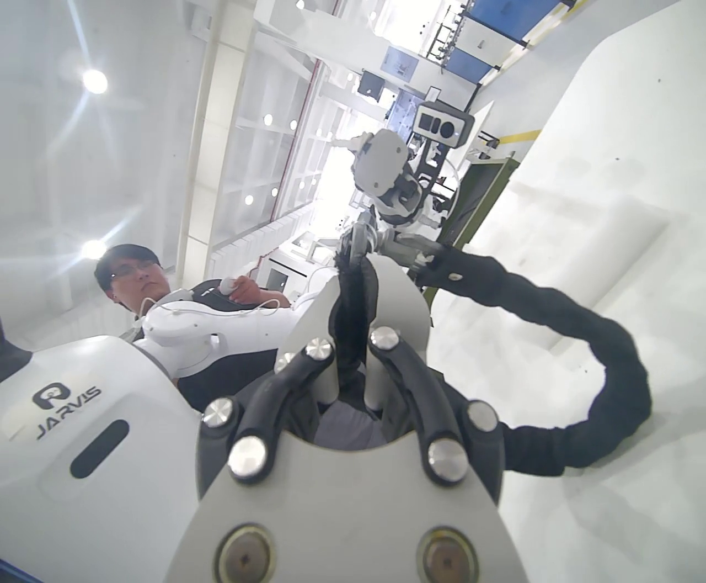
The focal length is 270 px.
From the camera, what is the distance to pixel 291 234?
6.123 meters

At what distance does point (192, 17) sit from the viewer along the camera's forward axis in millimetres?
2785

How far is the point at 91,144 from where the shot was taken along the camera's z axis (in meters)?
2.466

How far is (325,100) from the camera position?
5.550m

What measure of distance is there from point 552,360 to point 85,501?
0.504m

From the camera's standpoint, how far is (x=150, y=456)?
0.302 meters

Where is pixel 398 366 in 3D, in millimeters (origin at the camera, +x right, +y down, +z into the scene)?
(14, 25, 78)

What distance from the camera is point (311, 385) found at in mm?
80

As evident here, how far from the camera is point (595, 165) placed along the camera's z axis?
12.18 inches

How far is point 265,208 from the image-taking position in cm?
593.5

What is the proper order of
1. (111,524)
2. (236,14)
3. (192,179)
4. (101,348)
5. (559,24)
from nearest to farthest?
(111,524) → (101,348) → (559,24) → (236,14) → (192,179)

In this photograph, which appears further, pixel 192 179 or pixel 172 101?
pixel 192 179

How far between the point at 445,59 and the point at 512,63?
114.2 centimetres

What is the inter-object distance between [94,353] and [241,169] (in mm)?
5130

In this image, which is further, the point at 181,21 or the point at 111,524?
the point at 181,21

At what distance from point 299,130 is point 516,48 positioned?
4.001 metres

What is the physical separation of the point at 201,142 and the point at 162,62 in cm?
106.5

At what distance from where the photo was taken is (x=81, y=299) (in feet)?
9.534

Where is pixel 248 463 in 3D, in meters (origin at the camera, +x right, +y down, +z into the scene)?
(-0.022, 0.039, 0.056)

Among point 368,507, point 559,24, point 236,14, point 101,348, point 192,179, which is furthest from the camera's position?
point 192,179

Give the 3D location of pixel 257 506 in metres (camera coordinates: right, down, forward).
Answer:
(-0.019, 0.046, 0.051)

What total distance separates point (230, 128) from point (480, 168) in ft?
12.843
